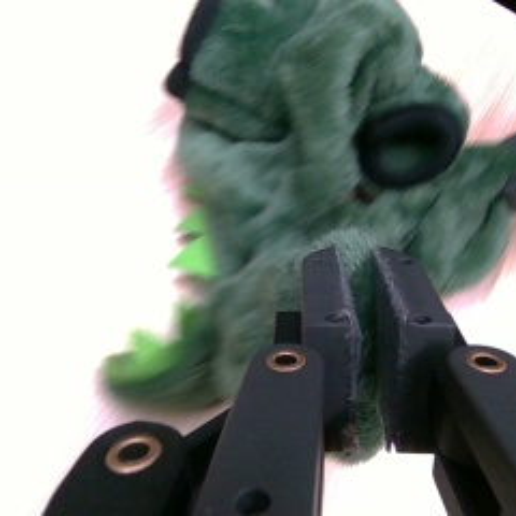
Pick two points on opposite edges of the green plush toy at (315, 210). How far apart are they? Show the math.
Real size ≈ 14.7 cm
Edges: (187, 182), (502, 251)
Apparent size = √((502 − 187)² + (251 − 182)²) = 322 px
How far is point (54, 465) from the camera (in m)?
0.156
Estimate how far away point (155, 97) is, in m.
0.243
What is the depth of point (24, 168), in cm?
20.6
